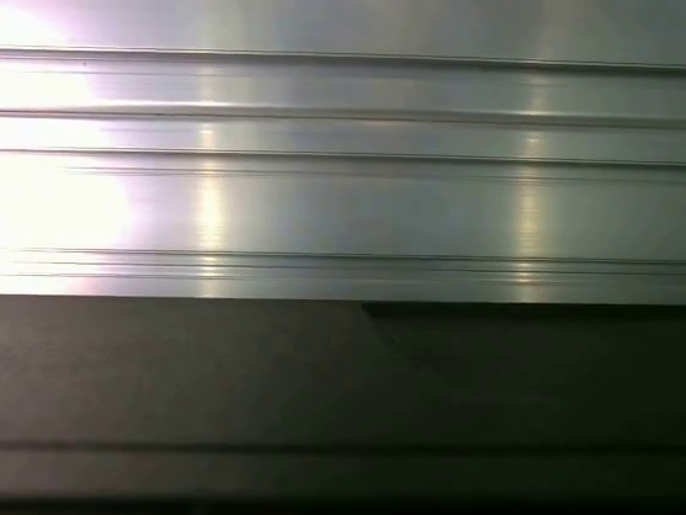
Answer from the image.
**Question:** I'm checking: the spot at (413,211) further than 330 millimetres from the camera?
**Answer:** No

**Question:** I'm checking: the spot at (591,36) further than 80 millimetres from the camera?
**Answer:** Yes

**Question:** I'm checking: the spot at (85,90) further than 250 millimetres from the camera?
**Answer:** No

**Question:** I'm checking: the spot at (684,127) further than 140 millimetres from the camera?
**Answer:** Yes

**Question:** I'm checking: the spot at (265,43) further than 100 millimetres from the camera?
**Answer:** Yes

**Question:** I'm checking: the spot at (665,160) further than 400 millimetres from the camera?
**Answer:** No

